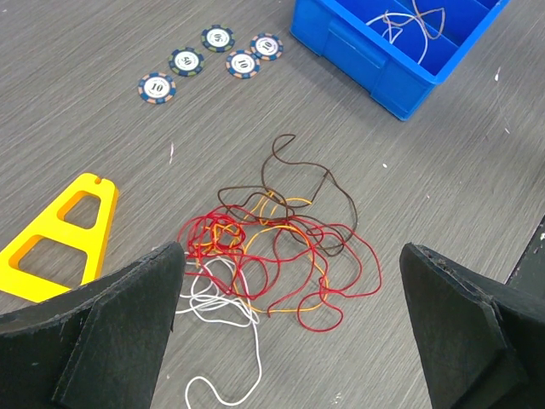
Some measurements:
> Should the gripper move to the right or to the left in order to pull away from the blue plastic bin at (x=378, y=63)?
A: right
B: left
B
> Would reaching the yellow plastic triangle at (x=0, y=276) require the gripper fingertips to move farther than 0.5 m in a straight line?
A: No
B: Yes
A
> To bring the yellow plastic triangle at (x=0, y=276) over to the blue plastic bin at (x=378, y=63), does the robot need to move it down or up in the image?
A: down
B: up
B
